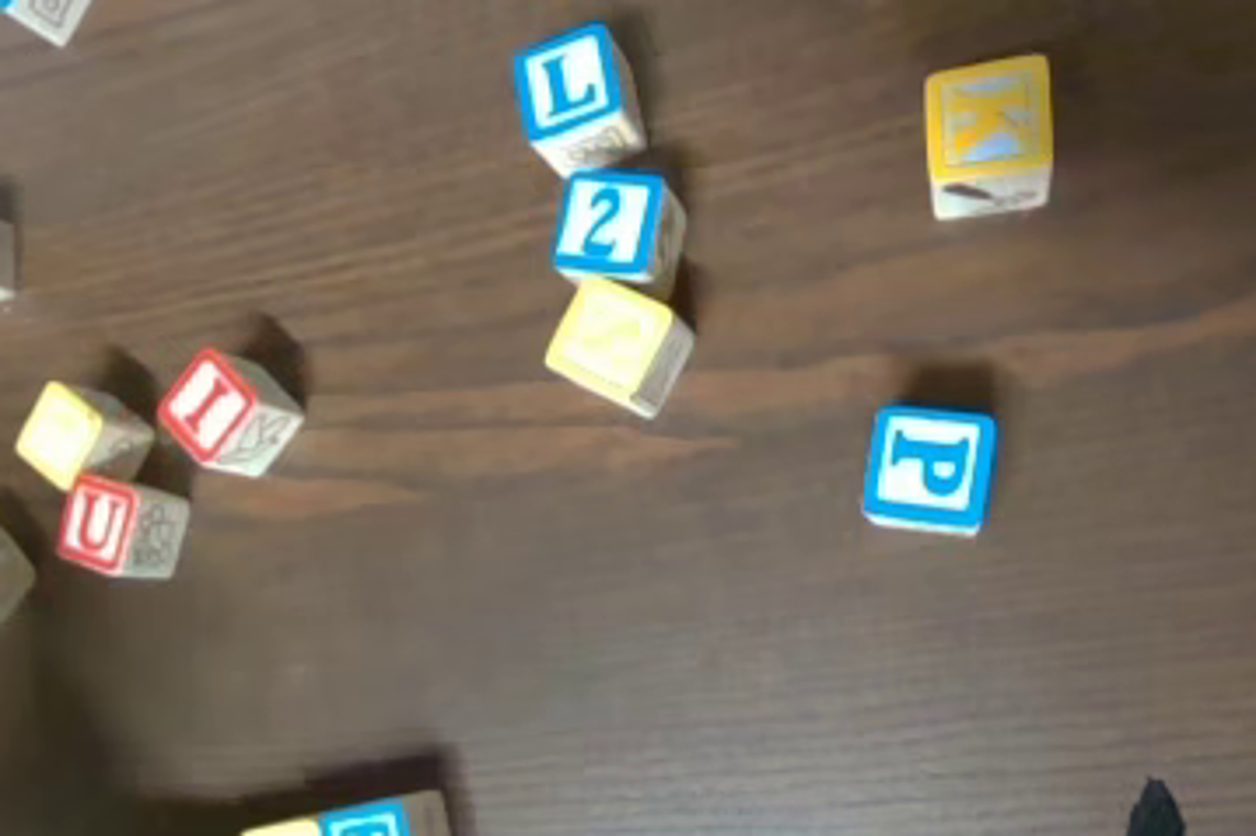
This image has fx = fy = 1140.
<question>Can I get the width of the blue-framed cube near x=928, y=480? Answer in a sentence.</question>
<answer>The width of the blue-framed cube near x=928, y=480 is 1.2 inches.</answer>
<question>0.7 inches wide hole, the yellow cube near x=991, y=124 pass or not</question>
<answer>no</answer>
